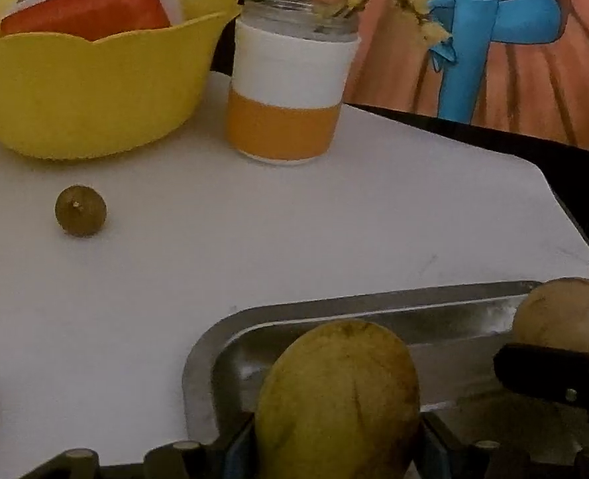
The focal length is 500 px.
The spot at (554, 95) vs the spot at (387, 176): is the first one farther from the camera? (yes/no)
yes
So how far away from us is the spot at (158, 5) in this picture? Reply in plain English.
I'd estimate 26.5 cm.
Measure the spot at (365, 250) to the spot at (158, 5), straight line. Reply in plain English.
19.3 cm
Tell me the distance from the camera to the spot at (365, 250). Reply in plain English.
27.8 cm.
Estimate the distance between the camera and the spot at (321, 66). Reply in plain English.
Looks like 30.0 cm.
How far from the camera would you say the spot at (401, 107) is? Reply in plain English.
Its depth is about 74.3 cm.
Work out how far the spot at (366, 21) is from the camera's viewpoint. Reply in plain English.
Depth: 65.3 cm.
Checking: how far is the spot at (554, 95) from the spot at (321, 66)? Reply in plain English.
About 63.8 cm, straight-line.
